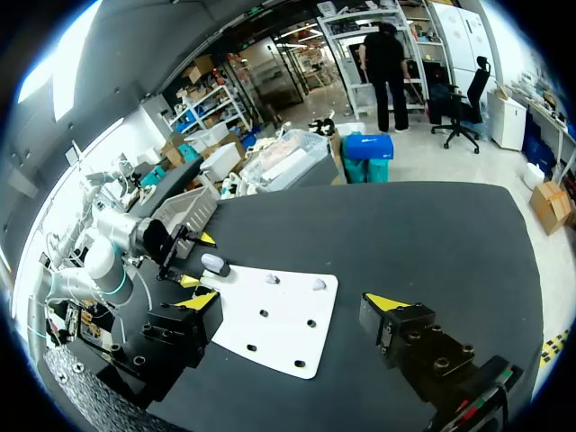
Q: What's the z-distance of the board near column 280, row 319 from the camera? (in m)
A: 0.262
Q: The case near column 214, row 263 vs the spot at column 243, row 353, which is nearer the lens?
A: spot at column 243, row 353
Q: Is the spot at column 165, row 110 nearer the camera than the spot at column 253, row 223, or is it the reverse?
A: spot at column 253, row 223
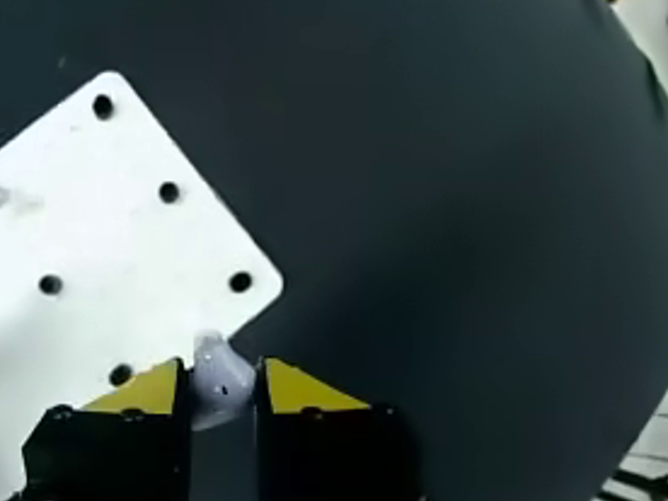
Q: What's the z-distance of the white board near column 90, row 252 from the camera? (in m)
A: 0.246
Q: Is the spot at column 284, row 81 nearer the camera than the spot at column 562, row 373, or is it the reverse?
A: spot at column 284, row 81
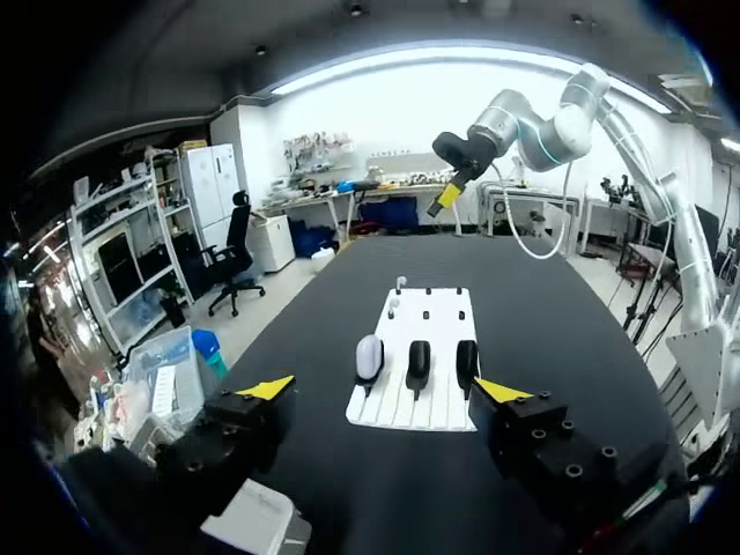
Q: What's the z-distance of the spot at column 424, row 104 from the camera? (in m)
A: 2.441
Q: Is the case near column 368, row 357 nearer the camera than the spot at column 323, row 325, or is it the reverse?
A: case near column 368, row 357
